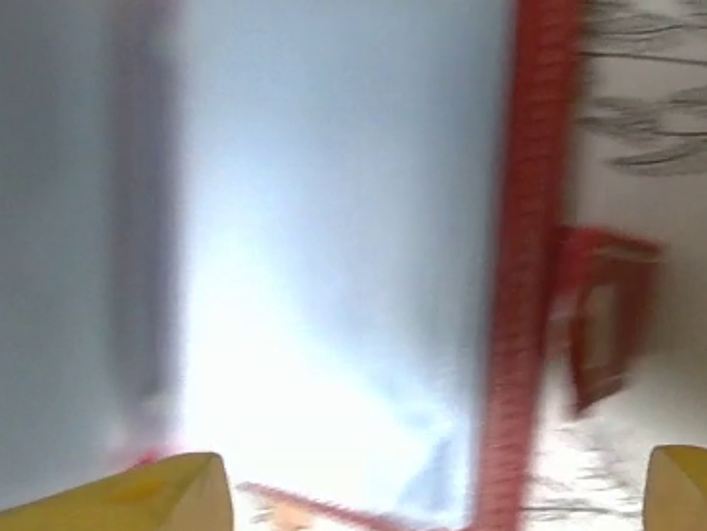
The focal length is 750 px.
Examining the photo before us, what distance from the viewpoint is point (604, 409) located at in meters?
0.121

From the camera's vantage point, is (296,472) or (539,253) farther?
(296,472)

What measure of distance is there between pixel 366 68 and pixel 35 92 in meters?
0.056

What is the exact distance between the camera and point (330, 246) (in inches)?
5.45

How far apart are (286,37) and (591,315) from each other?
7.2 cm

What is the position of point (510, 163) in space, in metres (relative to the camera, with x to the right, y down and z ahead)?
(0.026, -0.017, 0.120)

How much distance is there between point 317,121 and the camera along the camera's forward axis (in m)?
0.135

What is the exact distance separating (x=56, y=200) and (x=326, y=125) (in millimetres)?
49

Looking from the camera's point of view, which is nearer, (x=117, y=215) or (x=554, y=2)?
(x=554, y=2)

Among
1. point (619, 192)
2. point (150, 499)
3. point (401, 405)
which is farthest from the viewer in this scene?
point (401, 405)

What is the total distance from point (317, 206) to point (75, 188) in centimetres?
4.3

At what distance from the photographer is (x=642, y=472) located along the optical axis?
0.118 m

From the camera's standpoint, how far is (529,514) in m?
0.131

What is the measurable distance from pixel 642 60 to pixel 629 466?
0.212 ft

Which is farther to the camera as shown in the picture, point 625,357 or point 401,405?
point 401,405

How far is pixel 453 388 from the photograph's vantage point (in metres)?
0.132

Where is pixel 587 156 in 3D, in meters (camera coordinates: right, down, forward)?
(0.038, -0.018, 0.117)

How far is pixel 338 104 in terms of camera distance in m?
0.132

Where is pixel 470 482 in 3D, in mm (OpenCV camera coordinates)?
(21, 38, 135)

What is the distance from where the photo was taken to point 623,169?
0.114 m

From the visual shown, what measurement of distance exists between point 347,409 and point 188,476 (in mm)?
59

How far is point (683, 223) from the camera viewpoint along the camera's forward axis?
4.30 inches

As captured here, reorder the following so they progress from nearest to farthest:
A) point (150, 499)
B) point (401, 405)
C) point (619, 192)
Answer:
point (150, 499), point (619, 192), point (401, 405)
